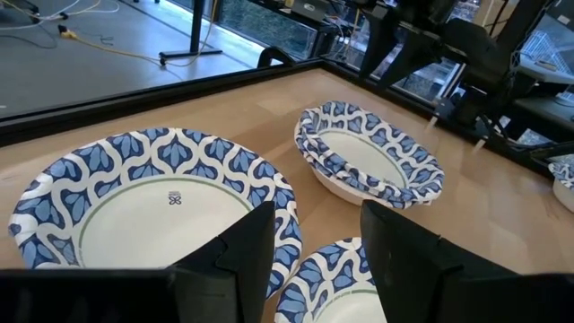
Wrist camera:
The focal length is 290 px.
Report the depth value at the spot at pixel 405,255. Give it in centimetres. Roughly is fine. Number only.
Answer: 7
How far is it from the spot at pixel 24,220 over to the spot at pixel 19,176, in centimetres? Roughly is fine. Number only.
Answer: 11
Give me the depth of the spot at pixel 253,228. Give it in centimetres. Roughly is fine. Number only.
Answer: 8
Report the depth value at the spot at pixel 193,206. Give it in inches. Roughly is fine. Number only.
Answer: 10
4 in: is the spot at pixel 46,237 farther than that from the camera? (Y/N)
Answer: Y.
